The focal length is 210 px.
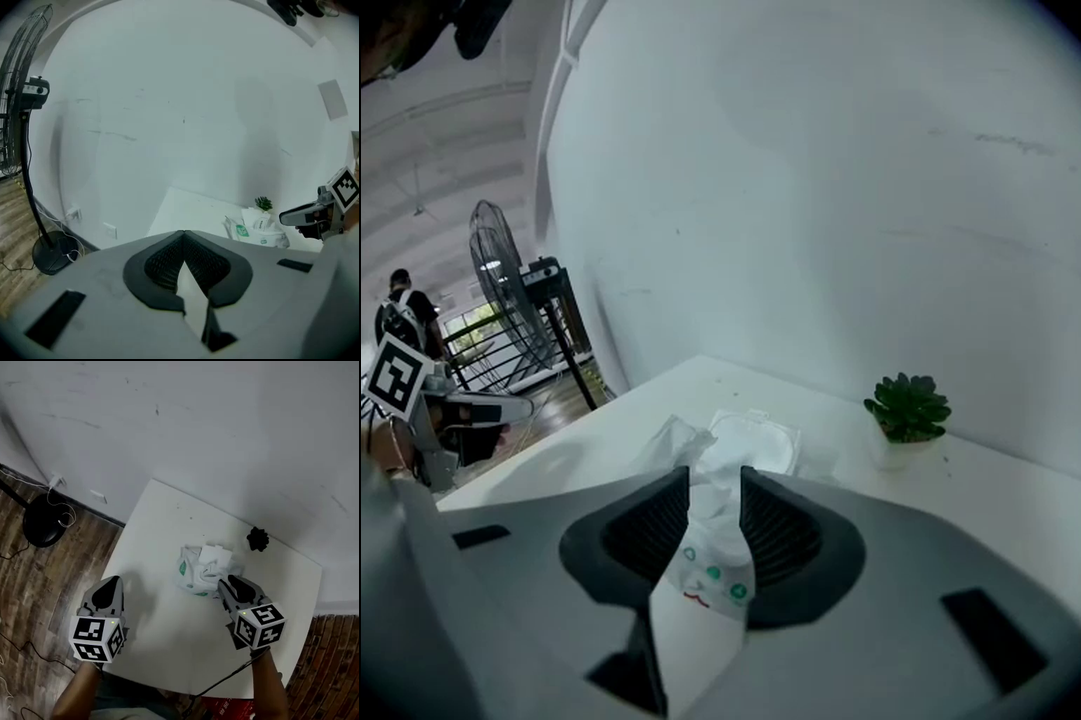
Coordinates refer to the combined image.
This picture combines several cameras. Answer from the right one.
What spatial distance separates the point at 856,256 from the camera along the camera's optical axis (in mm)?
186

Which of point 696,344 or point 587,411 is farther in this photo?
point 587,411

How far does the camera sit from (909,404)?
132 mm

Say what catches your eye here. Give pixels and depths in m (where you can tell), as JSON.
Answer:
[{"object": "plant", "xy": [909, 409], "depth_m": 0.131}, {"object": "wet wipe", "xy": [706, 548]}]

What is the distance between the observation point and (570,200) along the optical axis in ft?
2.530

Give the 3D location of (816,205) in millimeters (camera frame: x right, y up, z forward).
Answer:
(104, 167, 190)

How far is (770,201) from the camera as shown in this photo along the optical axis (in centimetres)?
22.3

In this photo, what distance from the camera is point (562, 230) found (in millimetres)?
1075

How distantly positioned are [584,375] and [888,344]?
2712 mm

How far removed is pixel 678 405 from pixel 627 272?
476 millimetres

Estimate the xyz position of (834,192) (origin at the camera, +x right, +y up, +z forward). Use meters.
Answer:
(0.116, 0.173, 0.171)

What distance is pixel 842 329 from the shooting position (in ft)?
0.746

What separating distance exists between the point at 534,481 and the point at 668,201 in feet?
1.620

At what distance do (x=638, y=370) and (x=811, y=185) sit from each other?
0.829 meters

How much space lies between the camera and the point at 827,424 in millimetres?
225

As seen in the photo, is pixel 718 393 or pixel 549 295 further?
pixel 549 295

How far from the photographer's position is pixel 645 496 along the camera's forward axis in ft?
0.233

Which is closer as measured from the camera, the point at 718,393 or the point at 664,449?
the point at 664,449
